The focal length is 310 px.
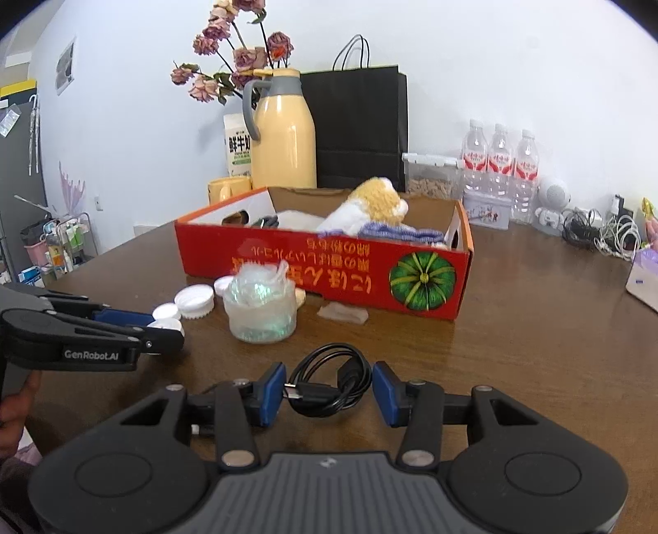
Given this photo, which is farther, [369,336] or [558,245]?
[558,245]

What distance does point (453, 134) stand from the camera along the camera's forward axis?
24.03 inches

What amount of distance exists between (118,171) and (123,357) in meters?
1.490

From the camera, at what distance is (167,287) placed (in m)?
0.338

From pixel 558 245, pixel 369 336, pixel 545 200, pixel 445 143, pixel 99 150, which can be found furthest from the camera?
pixel 99 150

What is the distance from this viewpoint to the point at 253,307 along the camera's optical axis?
0.223 metres

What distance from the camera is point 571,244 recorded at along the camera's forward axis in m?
0.507

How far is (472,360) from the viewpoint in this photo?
0.223m

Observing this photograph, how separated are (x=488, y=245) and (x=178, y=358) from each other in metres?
0.479

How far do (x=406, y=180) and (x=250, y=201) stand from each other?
1.085ft

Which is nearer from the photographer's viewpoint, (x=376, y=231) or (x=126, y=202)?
(x=376, y=231)

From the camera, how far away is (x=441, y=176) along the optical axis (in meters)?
0.555

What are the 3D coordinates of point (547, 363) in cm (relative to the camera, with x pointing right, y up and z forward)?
(18.7, -5.8, 21.1)

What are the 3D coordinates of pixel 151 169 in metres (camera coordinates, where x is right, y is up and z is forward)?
(-0.740, 0.528, 1.036)

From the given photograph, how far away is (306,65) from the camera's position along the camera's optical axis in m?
0.647

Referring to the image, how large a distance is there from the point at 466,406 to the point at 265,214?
0.478 meters

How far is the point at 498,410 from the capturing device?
7.6 centimetres

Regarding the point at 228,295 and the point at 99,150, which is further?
the point at 99,150

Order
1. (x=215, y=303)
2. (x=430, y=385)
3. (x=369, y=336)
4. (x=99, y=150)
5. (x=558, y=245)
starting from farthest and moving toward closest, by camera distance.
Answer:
1. (x=99, y=150)
2. (x=558, y=245)
3. (x=215, y=303)
4. (x=369, y=336)
5. (x=430, y=385)

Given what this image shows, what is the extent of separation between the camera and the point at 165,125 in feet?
2.991

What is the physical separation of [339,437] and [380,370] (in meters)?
0.077

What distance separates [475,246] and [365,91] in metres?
0.407

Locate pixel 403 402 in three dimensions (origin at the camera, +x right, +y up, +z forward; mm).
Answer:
(24, -34, 92)
